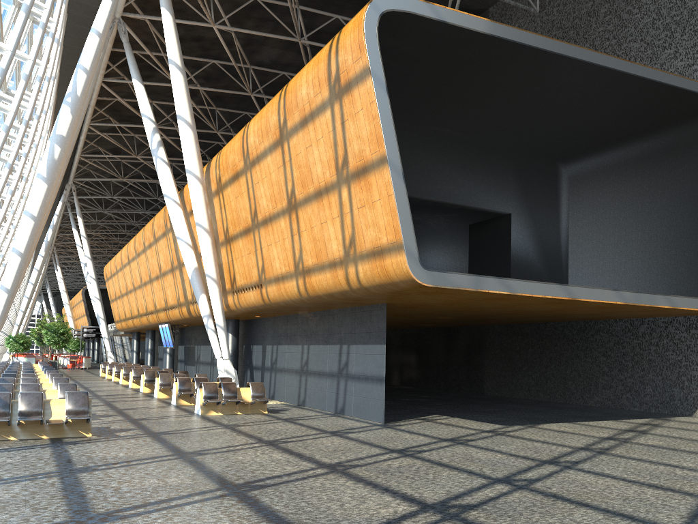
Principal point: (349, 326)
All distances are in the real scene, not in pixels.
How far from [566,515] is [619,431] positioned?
8.92 metres

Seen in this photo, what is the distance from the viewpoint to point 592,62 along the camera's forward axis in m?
13.7

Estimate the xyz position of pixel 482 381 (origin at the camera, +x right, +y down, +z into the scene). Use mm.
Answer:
(6146, 2464, 27575)

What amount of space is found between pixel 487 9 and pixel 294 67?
11.2 meters

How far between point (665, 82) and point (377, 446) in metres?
11.7

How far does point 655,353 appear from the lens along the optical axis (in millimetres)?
20100

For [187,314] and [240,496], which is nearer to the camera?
[240,496]

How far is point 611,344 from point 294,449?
1515 cm

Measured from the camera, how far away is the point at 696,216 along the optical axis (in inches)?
689

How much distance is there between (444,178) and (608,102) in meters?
5.06

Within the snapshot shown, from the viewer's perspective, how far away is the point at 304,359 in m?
19.5

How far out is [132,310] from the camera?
38.3 meters

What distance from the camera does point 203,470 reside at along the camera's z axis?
8.73 metres

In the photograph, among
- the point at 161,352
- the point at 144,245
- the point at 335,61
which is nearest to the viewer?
the point at 335,61

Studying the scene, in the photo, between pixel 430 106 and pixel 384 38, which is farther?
pixel 430 106

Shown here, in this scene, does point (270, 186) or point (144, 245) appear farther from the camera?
point (144, 245)

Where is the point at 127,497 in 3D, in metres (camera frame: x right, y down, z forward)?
(-2.59, 1.99, 7.04)

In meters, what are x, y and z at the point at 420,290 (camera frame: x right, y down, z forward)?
(1.45, -0.74, 12.20)

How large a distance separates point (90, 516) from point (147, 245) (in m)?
26.0

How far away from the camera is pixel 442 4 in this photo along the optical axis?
91.5 ft

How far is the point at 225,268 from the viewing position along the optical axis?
20.3m

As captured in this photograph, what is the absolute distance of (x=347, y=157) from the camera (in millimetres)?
12152

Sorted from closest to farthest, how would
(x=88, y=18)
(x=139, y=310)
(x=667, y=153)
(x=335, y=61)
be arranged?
(x=335, y=61) → (x=667, y=153) → (x=88, y=18) → (x=139, y=310)
